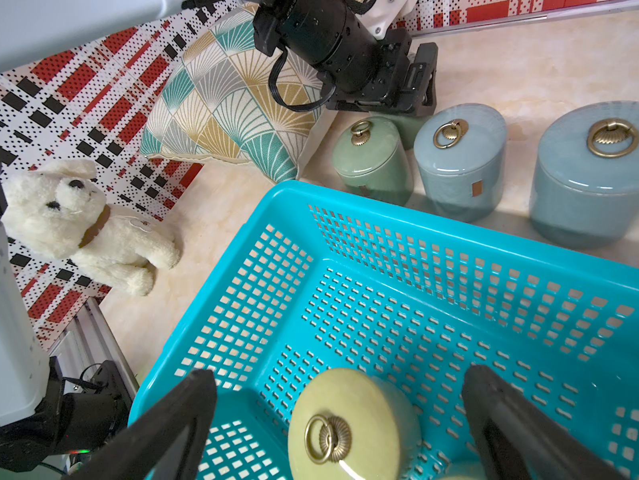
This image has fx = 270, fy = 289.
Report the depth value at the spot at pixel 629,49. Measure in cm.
It's about 29.0 cm away.
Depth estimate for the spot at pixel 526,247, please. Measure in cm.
Roughly 15.8 cm from the viewpoint.
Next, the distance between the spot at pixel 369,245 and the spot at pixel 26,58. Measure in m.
~0.277 m
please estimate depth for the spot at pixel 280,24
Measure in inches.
The camera is 8.5 in from the spot at pixel 280,24.
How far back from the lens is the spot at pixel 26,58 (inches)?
7.2 in.
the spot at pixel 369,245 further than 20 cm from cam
Yes.
